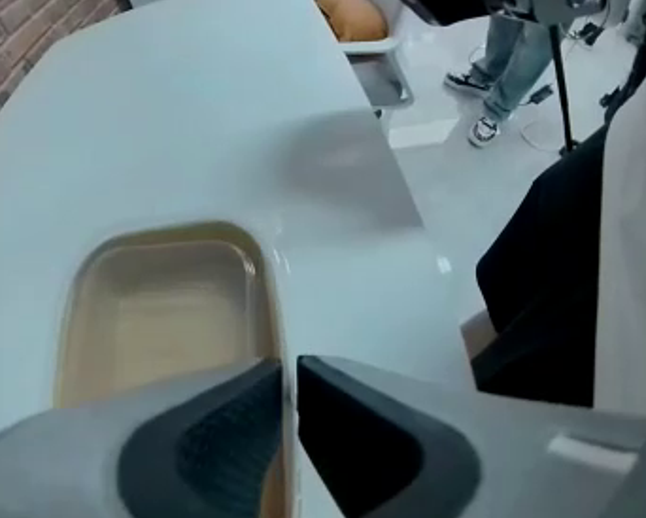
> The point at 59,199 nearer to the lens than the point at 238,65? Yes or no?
Yes
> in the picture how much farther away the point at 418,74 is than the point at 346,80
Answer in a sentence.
It's 110.4 centimeters deeper.
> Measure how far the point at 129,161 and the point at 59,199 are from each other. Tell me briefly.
~8.4 centimeters
